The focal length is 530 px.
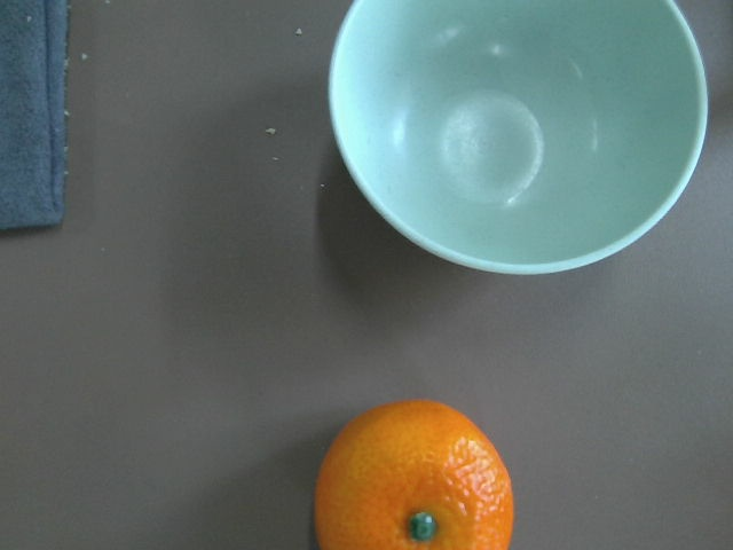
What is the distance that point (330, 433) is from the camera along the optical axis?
0.752 feet

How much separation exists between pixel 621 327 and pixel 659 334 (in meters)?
0.02

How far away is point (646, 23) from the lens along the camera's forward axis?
0.670 feet

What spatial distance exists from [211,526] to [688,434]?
20.8 centimetres

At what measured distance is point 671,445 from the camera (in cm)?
22.8

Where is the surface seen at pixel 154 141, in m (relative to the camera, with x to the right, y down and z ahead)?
(-0.101, -0.062, 0.249)

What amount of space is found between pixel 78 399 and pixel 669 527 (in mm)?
260

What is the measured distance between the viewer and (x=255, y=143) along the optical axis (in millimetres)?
249

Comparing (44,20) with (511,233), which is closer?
(511,233)

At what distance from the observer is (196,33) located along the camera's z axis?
0.844 feet

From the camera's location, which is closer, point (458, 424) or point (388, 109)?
point (458, 424)

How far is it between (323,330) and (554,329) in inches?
4.04

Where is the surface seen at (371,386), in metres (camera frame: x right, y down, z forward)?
(0.002, 0.050, 0.232)

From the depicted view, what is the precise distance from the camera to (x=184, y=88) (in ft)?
0.83

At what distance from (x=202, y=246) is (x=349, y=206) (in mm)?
70

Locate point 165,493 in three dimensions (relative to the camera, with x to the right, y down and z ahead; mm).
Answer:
(-86, 94, 226)

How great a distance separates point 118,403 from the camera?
232 millimetres

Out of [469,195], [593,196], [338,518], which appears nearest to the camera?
[338,518]

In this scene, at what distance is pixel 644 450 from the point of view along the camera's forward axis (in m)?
0.23

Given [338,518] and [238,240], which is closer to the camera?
[338,518]

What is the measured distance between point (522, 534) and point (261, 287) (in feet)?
0.51

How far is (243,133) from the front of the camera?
0.25 meters

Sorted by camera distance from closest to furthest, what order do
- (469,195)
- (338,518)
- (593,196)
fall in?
(338,518), (593,196), (469,195)
